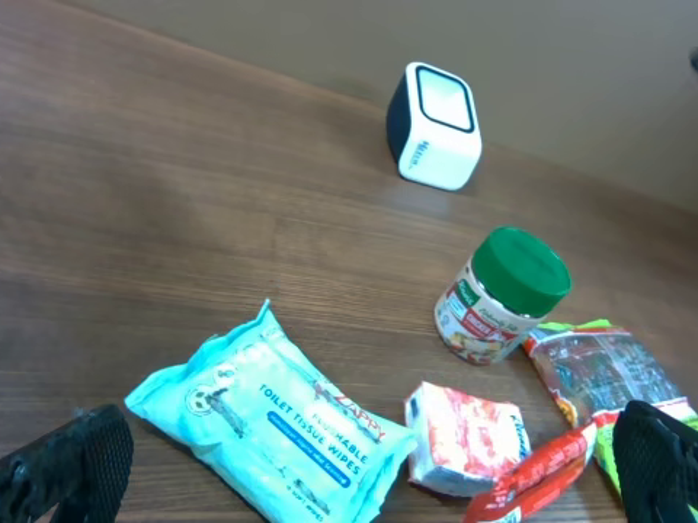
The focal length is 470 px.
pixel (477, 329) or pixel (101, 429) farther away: pixel (477, 329)
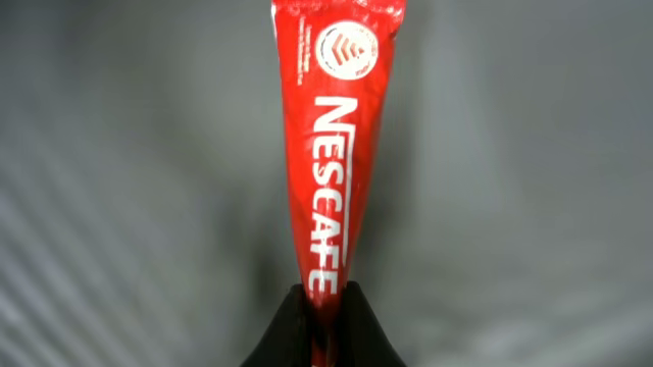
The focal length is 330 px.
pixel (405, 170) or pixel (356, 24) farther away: pixel (405, 170)
